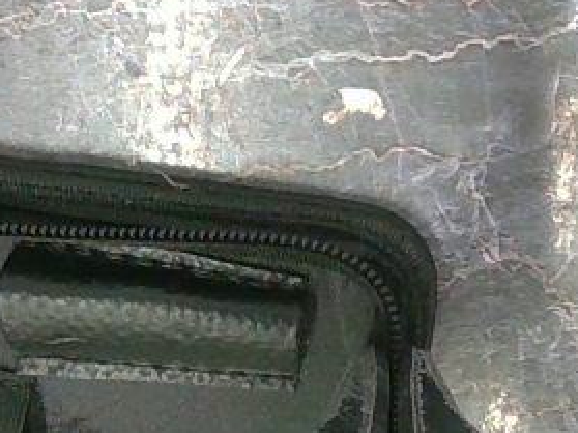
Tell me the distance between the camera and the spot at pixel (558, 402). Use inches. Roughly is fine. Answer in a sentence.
I'd say 6 inches.
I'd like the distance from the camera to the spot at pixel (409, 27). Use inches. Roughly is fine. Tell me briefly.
Estimated at 5 inches.
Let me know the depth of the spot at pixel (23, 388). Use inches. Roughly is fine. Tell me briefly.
Looks like 7 inches.
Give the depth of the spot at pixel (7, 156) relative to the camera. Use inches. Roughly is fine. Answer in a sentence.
It's about 6 inches away.
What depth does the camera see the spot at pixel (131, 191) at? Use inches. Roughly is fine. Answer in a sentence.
The depth is 6 inches.
